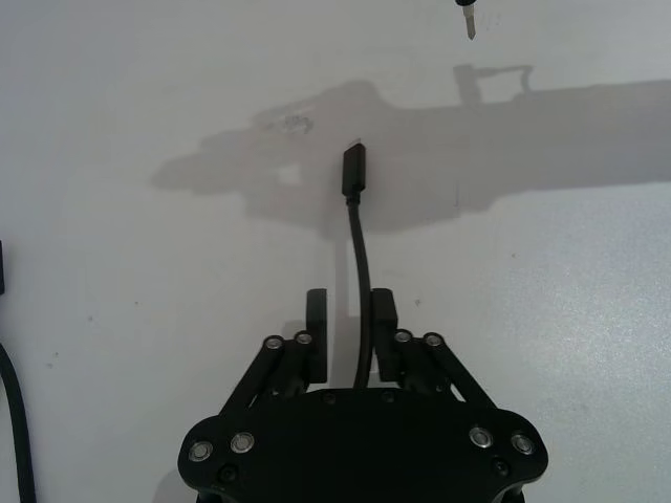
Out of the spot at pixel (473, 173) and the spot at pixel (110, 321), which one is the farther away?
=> the spot at pixel (473, 173)
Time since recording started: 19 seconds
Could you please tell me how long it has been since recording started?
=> 19 seconds
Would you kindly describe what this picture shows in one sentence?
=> A black two-fingered gripper is positioned over a pale surface, with a black cable ending in a connector between its fingers, part of another black cable at the left edge, a pointed metal tip at the top, and a large shadow across the surface.
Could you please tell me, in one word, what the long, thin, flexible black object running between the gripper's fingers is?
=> Cable
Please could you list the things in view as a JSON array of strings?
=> ["black two-fingered gripper", "black cable with a connector", "part of another black cable at the left edge", "pointed metal tip at the top edge", "pale surface", "shadow"]
